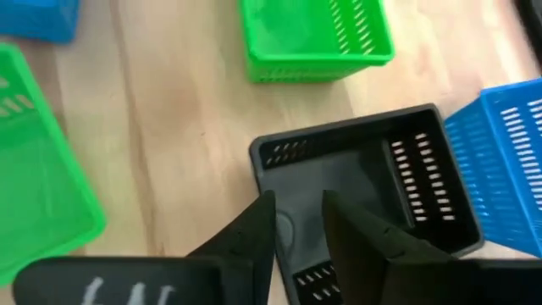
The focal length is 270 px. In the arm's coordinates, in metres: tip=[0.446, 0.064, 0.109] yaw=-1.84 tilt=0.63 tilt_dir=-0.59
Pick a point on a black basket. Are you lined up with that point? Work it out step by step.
Black basket: pixel (377, 158)
Going straight down, the gripper lands at: (254, 208)
Error right in the image ≈ 0.112 m
Error up in the image ≈ 0.046 m
Image right, in the arm's axes = (cos(yaw), sin(yaw)) = (cos(-1.84), sin(-1.84)) = (-0.266, -0.964)
Image up, in the arm's axes = (-sin(yaw), cos(yaw)) = (0.964, -0.266)
Move = error right · image right + error up · image up = 0.112 · (-0.266, -0.964) + 0.046 · (0.964, -0.266) = (0.015, -0.120) m
Goal = tip + move = (0.446, 0.064) + (0.015, -0.120) = (0.461, -0.056) m
Distance to move = √(0.015² + (-0.120)²) = 0.121 m
Lined up (within 0.02 m)? 0.121 ≥ 0.02, so no
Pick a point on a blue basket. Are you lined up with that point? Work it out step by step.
Blue basket: pixel (494, 130)
Going straight down, the gripper lands at: (254, 208)
Error right in the image ≈ 0.197 m
Error up in the image ≈ 0.067 m
Image right, in the arm's axes = (cos(yaw), sin(yaw)) = (cos(-1.84), sin(-1.84)) = (-0.266, -0.964)
Image up, in the arm's axes = (-sin(yaw), cos(yaw)) = (0.964, -0.266)
Move = error right · image right + error up · image up = 0.197 · (-0.266, -0.964) + 0.067 · (0.964, -0.266) = (0.012, -0.208) m
Goal = tip + move = (0.446, 0.064) + (0.012, -0.208) = (0.458, -0.144) m
Distance to move = √(0.012² + (-0.208)²) = 0.208 m
Lined up (within 0.02 m)? 0.208 ≥ 0.02, so no
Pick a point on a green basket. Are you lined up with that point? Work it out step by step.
Green basket: pixel (315, 39)
Going straight down, the gripper lands at: (254, 208)
Error right in the image ≈ 0.053 m
Error up in the image ≈ 0.157 m
Image right, in the arm's axes = (cos(yaw), sin(yaw)) = (cos(-1.84), sin(-1.84)) = (-0.266, -0.964)
Image up, in the arm's axes = (-sin(yaw), cos(yaw)) = (0.964, -0.266)
Move = error right · image right + error up · image up = 0.053 · (-0.266, -0.964) + 0.157 · (0.964, -0.266) = (0.137, -0.093) m
Goal = tip + move = (0.446, 0.064) + (0.137, -0.093) = (0.583, -0.029) m
Distance to move = √(0.137² + (-0.093)²) = 0.166 m
Lined up (within 0.02 m)? 0.166 ≥ 0.02, so no
